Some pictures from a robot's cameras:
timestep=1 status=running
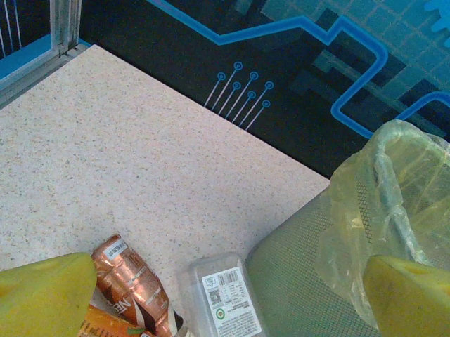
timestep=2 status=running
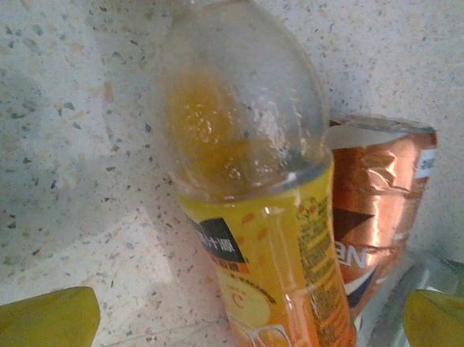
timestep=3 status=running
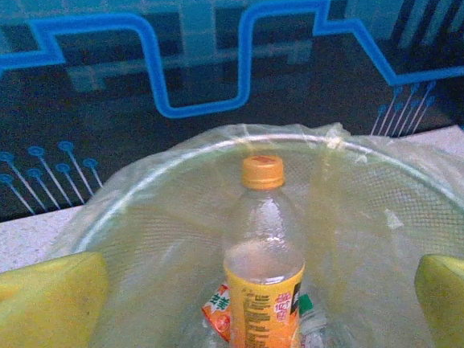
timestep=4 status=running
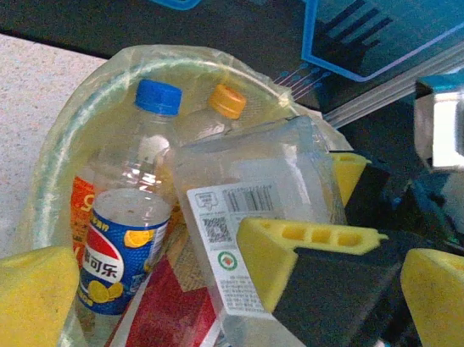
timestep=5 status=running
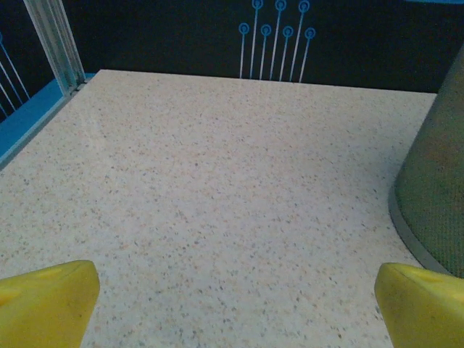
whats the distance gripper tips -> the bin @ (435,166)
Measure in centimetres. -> 22.4 cm
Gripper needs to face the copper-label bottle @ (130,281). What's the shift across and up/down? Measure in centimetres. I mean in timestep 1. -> Left 11.0 cm, down 17.9 cm
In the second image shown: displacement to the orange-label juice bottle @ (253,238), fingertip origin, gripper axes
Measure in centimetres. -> Right 0.1 cm, up 1.2 cm, forward 1.8 cm
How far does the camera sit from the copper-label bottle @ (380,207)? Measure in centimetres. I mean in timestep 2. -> 15.4 cm
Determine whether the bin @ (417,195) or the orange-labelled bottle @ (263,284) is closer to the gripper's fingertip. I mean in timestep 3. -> The orange-labelled bottle
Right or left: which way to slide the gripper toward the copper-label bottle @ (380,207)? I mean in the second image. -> Right
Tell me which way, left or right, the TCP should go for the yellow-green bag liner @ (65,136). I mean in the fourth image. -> Left
